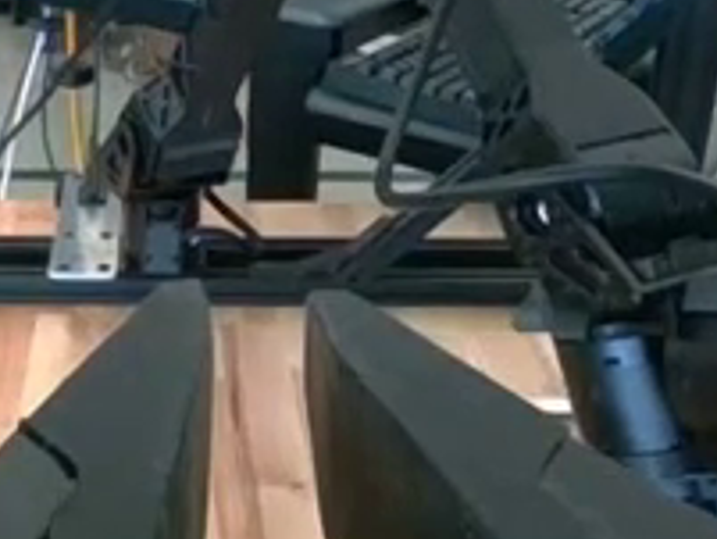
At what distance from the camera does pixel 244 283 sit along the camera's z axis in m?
0.65

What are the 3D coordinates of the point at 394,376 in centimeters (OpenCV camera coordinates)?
(0.2, 0.8, 8.8)

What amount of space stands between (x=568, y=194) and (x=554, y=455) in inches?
13.90

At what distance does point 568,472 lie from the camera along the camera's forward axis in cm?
7.4

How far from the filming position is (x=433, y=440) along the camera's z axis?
0.255 feet

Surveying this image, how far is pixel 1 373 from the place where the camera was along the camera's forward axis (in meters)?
0.57

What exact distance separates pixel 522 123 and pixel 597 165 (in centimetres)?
3.2

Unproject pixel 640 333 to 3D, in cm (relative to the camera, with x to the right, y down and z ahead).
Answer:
(9.3, 2.0, 42.0)

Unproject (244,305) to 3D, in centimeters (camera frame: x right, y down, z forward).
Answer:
(-6.3, 1.8, 62.7)

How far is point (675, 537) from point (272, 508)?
17.18 inches

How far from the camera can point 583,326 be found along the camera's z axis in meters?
0.42

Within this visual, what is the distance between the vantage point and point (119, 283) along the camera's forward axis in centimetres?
63.4

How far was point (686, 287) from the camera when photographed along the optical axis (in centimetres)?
41.2

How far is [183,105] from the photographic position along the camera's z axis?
627 millimetres

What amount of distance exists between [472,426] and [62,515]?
0.093 ft

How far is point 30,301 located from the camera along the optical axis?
2.035 ft

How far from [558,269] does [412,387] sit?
35.0 centimetres
